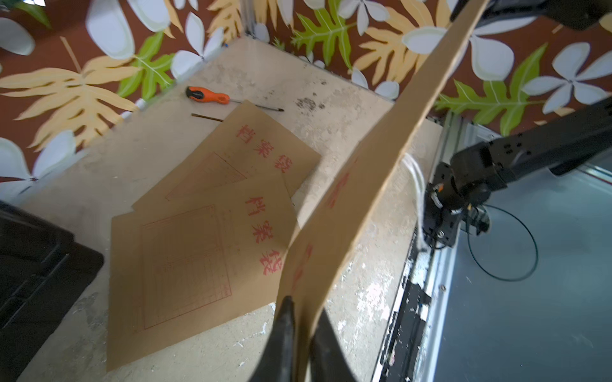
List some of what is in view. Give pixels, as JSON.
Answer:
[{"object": "bag", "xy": [364, 184]}]

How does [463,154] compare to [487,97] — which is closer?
[463,154]

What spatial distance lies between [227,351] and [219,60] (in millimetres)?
711

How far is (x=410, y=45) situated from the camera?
22.83 inches

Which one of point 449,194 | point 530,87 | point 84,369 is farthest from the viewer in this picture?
point 530,87

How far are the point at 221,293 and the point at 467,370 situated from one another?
43.0cm

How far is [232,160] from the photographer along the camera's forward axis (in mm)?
491

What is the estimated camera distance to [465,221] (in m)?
0.479

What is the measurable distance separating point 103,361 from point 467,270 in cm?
64.6

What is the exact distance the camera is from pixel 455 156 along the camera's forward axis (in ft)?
1.366

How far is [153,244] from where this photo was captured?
0.396 meters

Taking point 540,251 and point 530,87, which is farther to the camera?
point 530,87

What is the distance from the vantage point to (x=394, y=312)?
15.24 inches

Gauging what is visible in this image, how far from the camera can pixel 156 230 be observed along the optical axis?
1.334ft

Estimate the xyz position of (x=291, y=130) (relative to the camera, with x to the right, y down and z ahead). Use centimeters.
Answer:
(-3.4, -14.1, 56.0)

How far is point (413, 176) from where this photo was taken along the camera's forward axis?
52.6cm

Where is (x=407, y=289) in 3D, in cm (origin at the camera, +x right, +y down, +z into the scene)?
(19.7, 18.1, 40.6)

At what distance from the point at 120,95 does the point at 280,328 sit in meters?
0.683
